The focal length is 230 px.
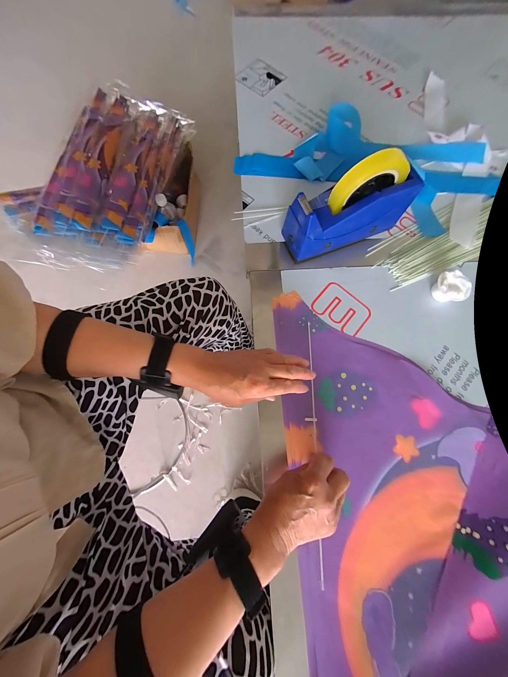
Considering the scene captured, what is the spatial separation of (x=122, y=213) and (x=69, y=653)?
31.10 inches

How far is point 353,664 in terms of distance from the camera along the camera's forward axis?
28.3cm

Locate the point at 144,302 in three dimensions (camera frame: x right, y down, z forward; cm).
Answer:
(-16.9, -5.6, 35.6)

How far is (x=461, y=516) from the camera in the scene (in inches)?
12.99

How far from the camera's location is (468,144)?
0.479 meters

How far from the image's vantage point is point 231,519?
0.280 m

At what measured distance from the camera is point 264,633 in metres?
0.289

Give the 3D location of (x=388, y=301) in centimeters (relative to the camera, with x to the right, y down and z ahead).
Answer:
(23.8, -6.5, 40.9)

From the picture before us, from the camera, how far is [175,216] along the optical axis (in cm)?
79.5

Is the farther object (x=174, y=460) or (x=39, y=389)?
(x=174, y=460)

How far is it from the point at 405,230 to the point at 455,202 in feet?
0.412

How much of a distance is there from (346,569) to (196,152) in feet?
4.593

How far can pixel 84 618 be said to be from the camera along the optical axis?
0.807ft

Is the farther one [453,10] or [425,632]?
[453,10]

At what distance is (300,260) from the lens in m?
0.419

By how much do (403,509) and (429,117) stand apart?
78.1 cm

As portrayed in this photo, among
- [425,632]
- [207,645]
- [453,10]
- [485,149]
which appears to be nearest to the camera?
[207,645]

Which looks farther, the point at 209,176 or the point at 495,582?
the point at 209,176

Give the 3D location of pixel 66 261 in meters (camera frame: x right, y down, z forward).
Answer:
(-0.494, -0.203, 0.609)

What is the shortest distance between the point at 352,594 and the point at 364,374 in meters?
0.291

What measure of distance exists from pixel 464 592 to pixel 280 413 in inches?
16.59

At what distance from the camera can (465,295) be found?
0.382m

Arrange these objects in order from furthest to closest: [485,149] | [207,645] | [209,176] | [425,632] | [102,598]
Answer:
[209,176], [485,149], [425,632], [102,598], [207,645]
